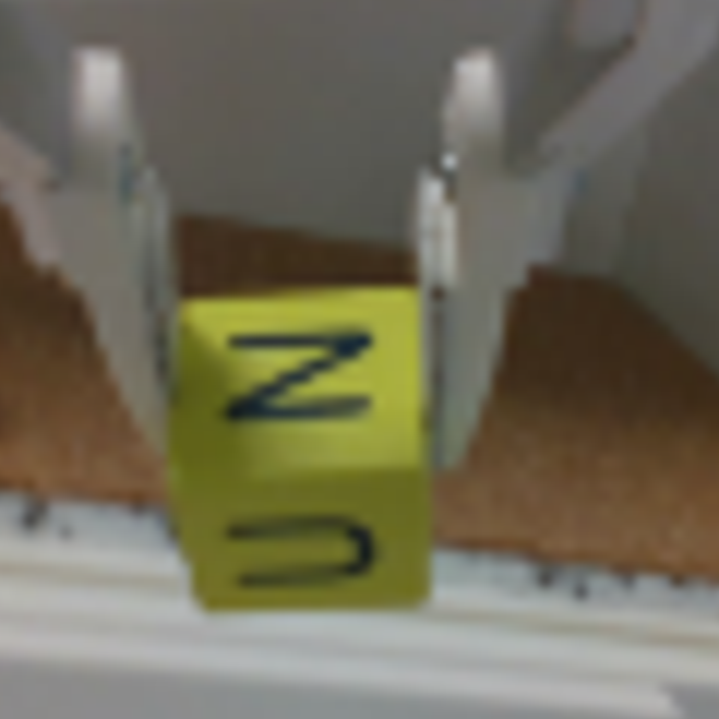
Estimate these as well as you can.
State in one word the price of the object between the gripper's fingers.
Unknown
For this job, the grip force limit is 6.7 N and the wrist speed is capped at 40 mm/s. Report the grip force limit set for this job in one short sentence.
The grip force limit is 6.7 N.
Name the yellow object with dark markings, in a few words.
A yellow letter block
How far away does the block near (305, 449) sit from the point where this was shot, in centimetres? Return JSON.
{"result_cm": 16.7}
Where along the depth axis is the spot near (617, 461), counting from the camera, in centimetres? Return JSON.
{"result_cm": 37.0}
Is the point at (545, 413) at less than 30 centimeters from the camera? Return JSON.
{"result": false}
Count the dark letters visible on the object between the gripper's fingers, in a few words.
Two letters
